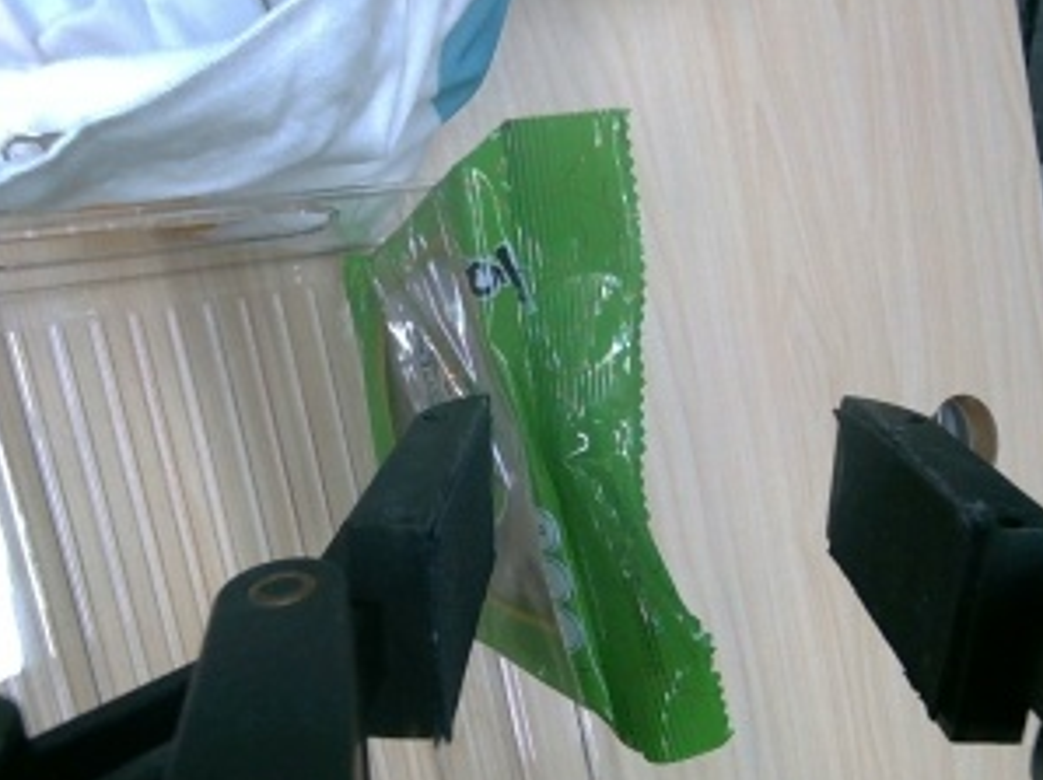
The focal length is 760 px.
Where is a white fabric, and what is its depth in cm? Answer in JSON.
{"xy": [54, 99], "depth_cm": 16.0}
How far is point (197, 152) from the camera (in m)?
0.162
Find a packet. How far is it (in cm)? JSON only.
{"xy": [498, 292], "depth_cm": 13.5}
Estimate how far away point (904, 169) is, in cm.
35.1
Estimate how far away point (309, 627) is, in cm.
6.0
